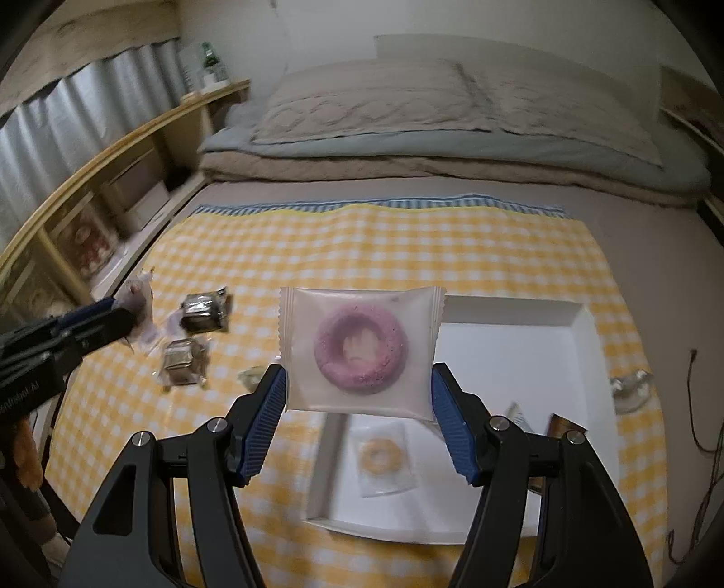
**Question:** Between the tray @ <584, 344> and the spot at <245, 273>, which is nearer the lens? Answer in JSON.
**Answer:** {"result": "tray @ <584, 344>"}

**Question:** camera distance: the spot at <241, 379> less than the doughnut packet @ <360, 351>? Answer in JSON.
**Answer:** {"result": false}

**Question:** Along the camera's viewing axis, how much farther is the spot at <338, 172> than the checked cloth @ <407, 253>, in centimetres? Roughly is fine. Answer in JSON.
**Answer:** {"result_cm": 26}

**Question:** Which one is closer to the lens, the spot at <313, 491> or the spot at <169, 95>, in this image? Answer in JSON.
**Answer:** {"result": "spot at <313, 491>"}

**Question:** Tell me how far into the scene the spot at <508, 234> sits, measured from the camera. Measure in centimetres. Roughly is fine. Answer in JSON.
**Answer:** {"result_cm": 44}

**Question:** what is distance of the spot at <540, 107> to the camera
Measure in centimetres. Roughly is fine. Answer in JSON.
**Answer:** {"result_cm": 56}

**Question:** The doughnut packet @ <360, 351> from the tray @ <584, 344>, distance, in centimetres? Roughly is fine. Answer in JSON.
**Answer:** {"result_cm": 34}

